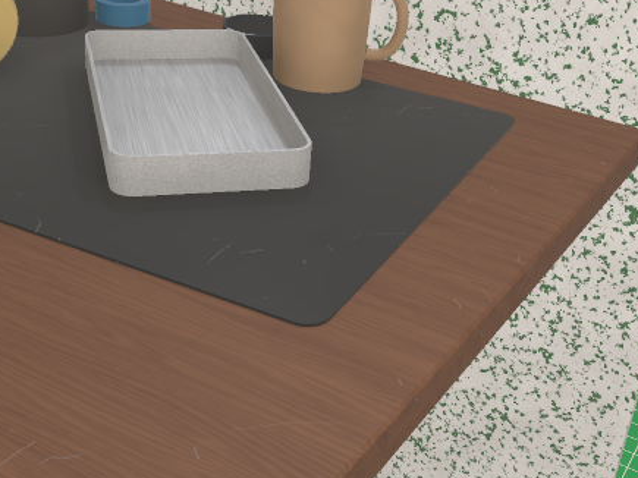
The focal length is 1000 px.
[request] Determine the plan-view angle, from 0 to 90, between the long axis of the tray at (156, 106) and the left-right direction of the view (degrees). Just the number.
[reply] 75
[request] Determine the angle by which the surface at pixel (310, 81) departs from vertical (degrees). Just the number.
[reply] 4
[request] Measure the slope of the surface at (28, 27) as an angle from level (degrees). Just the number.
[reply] 89
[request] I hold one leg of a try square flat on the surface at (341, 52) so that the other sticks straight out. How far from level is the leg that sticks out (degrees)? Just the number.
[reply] 3
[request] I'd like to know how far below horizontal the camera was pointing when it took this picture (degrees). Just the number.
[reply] 29
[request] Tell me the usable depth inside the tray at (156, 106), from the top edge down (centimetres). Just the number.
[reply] 2.4
